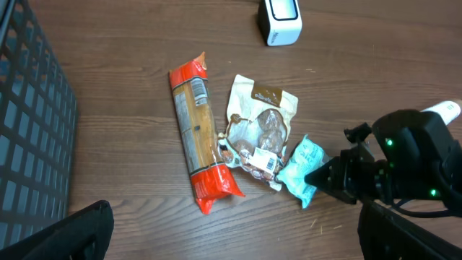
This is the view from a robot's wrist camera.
Where is the orange-ended long packet near (212,179) left-right relative to the gripper fingers, and how far?
[A] 0.032 m to the left [B] 0.032 m to the right
A
Where is the grey plastic basket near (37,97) left-right relative to the gripper fingers, and how far?
[A] 0.224 m to the right [B] 0.224 m to the left
B
Where is the small teal packet near (305,162) left-right relative to the gripper fingers, and how far?
[A] 0.145 m to the right [B] 0.145 m to the left
A
how far is the grey plastic basket in front of gripper along the direction its pointing
[A] 0.185 m [B] 0.118 m [C] 0.291 m [D] 0.458 m
A
find the forward offset of the orange-ended long packet near (212,179) from the fingertips along the tool axis
[A] 0.243 m [B] 1.507 m [C] 0.447 m [D] 0.821 m
A
How far away along the pointing direction is the small teal packet near (305,162) from the gripper fingertips?
[A] 0.155 m [B] 0.316 m [C] 0.645 m [D] 1.314 m
B
